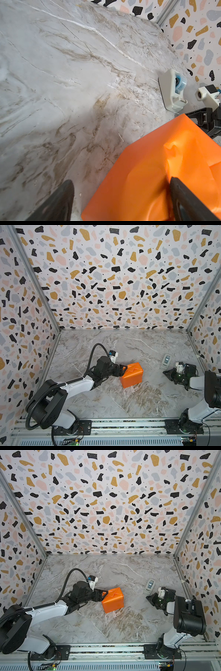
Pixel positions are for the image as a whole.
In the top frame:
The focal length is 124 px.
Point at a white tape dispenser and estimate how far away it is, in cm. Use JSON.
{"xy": [172, 91], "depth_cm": 34.9}
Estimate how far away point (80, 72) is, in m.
0.257
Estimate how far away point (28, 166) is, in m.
0.156
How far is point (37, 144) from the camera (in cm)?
17.0
